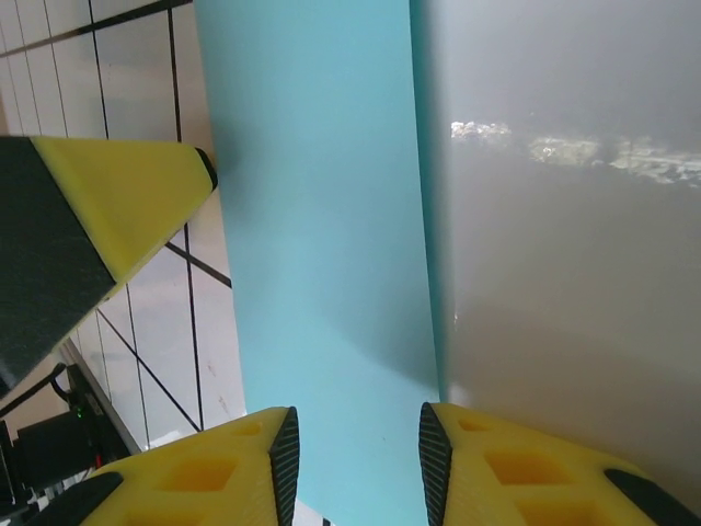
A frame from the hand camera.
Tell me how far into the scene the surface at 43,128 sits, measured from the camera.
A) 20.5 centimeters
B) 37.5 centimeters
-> B
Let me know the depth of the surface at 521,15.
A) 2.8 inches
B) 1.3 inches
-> A
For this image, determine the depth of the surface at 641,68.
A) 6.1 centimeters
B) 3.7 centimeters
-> A
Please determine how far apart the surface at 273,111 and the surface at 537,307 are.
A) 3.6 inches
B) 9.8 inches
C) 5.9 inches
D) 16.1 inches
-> A
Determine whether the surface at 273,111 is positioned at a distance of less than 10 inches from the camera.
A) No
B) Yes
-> B
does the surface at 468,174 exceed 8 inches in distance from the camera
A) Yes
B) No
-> B
